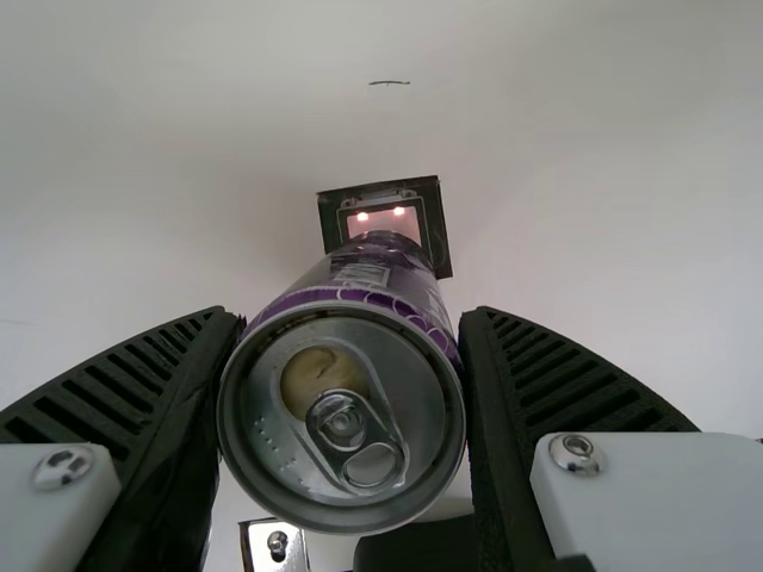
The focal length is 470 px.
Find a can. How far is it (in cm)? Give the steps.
Location: (342, 417)
Edge pixels: (218, 426), (458, 358)
Size in the image = sqrt((458 - 218)**2 + (426 - 358)**2) = 249 px
True size ~ 5.5 cm
Distance = focal length * true size / size in the image = 470 * 5.5 / 249 = 10.4 cm
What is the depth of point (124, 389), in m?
0.089
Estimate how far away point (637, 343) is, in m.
0.267
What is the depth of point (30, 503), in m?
0.061
